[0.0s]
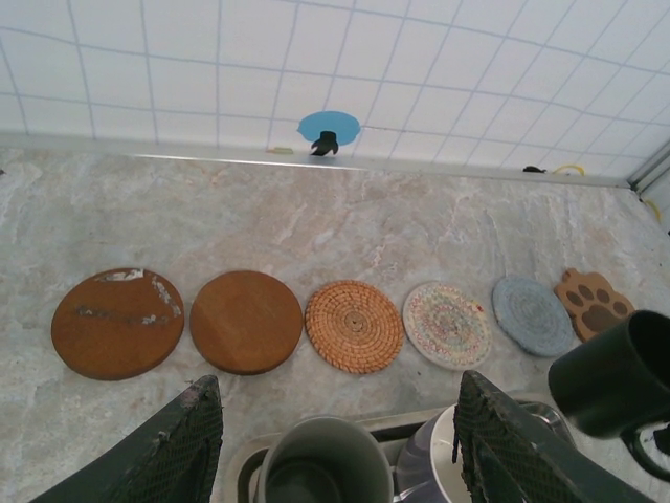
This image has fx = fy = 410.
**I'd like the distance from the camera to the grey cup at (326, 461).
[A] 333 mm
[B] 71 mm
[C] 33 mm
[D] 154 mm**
A

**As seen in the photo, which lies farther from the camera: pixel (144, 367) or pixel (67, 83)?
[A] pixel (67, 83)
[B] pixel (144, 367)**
A

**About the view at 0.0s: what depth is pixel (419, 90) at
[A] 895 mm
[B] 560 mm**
B

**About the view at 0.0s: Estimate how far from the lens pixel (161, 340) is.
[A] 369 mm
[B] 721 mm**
A

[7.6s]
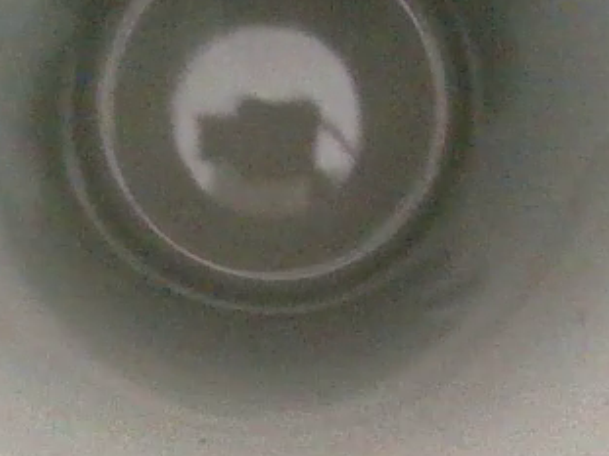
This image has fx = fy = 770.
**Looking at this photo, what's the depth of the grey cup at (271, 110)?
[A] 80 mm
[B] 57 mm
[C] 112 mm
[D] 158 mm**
D

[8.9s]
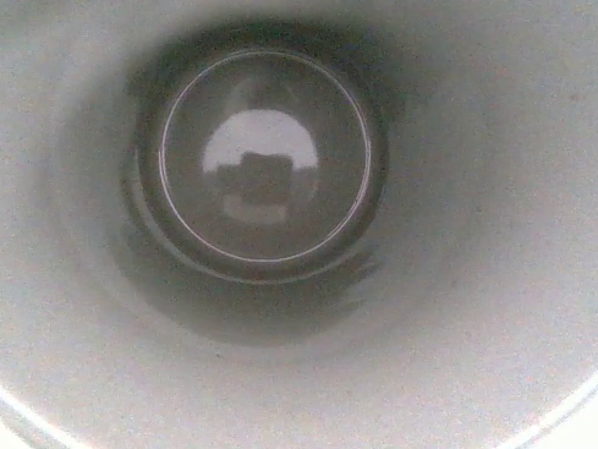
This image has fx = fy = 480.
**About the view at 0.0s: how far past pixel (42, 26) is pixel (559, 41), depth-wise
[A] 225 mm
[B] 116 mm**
B

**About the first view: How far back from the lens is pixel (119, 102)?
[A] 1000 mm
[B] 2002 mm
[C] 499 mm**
C

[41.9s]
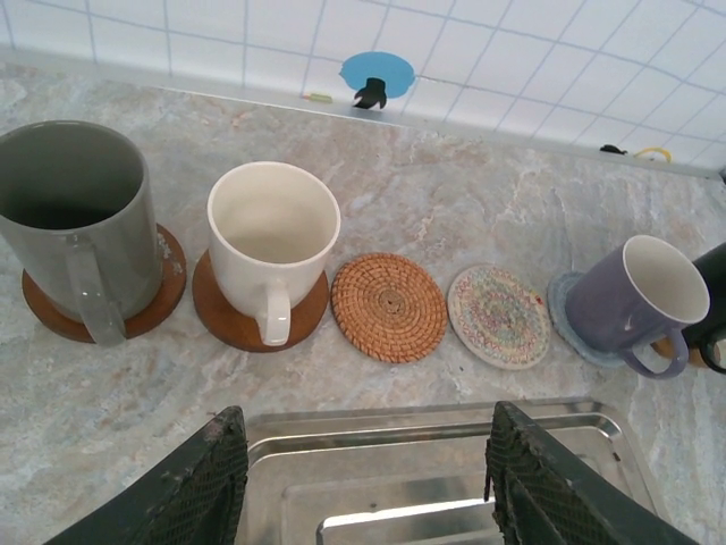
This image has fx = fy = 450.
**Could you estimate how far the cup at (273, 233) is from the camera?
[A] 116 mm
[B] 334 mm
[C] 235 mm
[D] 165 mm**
B

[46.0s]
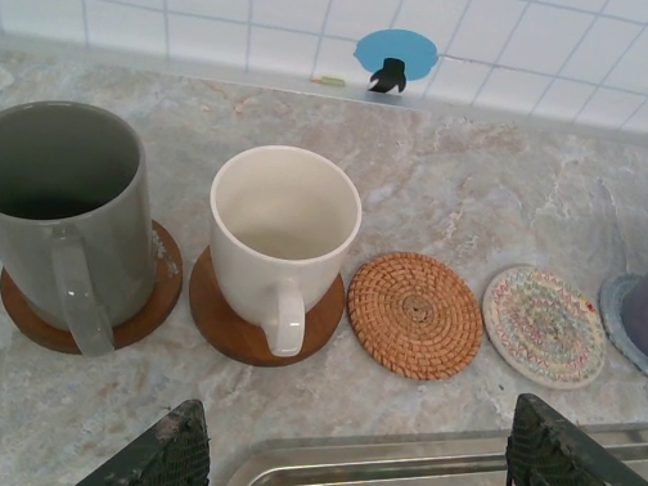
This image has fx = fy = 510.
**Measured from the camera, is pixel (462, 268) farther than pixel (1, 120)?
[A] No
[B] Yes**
B

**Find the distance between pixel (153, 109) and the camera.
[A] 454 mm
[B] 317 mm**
A

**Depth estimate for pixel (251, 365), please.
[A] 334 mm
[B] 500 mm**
A

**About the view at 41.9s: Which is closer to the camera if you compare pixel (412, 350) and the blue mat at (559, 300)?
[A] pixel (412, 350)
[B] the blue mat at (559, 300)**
A

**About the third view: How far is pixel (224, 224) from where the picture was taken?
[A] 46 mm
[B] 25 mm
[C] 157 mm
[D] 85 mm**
C

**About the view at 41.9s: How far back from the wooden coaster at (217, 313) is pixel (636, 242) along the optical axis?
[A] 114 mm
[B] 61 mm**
B

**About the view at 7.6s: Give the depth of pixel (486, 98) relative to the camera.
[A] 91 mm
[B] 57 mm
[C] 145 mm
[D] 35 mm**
C

